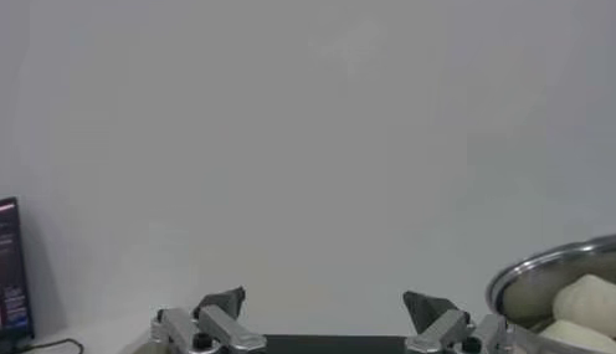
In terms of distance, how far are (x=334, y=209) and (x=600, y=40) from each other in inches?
18.45

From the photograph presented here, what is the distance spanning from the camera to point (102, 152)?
72.3 centimetres

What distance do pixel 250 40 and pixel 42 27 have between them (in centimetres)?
38.2

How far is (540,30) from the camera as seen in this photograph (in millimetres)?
617

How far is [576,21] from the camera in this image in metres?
0.610

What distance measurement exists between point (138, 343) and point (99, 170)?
1.047 ft

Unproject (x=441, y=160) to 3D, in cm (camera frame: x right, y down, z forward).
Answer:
(21.0, -2.5, 64.3)

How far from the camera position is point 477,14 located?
63.0 centimetres

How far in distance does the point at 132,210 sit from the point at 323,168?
1.135 feet

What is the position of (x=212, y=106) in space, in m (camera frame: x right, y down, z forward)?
(-0.160, -0.118, 0.694)

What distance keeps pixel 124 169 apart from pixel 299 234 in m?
0.329

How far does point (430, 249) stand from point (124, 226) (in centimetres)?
52.6

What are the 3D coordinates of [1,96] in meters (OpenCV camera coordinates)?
(-0.558, -0.146, 0.747)

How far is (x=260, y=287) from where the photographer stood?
2.260ft

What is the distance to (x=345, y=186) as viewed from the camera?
2.183 ft

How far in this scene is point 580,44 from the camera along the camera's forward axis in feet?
1.999

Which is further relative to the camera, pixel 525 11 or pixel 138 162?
pixel 138 162

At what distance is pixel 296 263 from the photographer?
0.679 m

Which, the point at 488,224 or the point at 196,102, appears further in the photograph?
the point at 196,102

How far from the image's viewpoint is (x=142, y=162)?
713 millimetres
